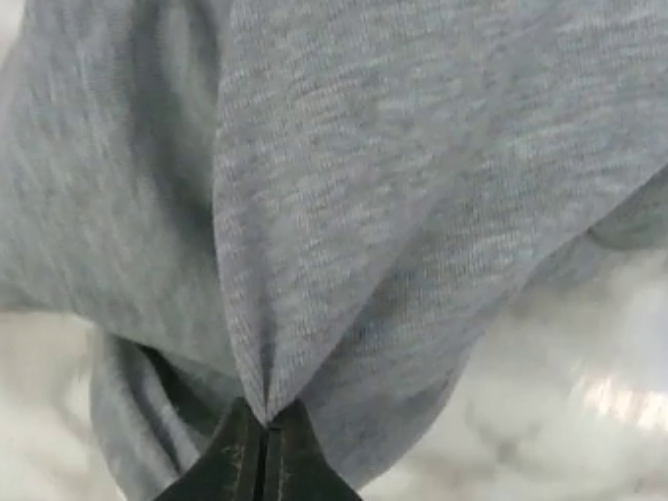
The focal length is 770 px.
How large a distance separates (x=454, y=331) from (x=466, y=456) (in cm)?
8.1

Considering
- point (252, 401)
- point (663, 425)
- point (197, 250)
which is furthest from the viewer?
point (663, 425)

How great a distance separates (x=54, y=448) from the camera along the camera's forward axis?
0.791 ft

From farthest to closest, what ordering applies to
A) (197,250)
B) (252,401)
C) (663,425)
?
(663,425), (197,250), (252,401)

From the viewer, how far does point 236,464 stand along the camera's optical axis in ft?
0.346

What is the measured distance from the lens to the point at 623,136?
14.8 centimetres

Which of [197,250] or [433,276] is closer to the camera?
[433,276]

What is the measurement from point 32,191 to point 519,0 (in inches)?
4.40

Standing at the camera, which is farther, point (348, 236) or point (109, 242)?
point (109, 242)

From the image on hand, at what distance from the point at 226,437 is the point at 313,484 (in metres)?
0.026

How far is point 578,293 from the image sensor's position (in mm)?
202

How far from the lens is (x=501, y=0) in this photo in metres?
0.144

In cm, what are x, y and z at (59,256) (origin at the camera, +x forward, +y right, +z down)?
(17.8, -6.4, 0.1)

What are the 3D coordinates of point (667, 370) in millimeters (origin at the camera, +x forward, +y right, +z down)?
(202, 87, 31)

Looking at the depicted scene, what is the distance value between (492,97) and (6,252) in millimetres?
119

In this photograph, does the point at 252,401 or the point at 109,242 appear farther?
the point at 109,242

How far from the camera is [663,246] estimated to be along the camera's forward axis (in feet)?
0.633

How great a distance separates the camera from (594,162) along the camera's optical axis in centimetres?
14.8

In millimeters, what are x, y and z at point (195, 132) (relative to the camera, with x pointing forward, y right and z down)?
(178, -32, -27)

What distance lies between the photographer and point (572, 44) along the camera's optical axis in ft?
0.485

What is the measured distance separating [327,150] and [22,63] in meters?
0.084

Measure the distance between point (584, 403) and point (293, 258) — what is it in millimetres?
111

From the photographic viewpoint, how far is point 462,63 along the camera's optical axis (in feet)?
0.470
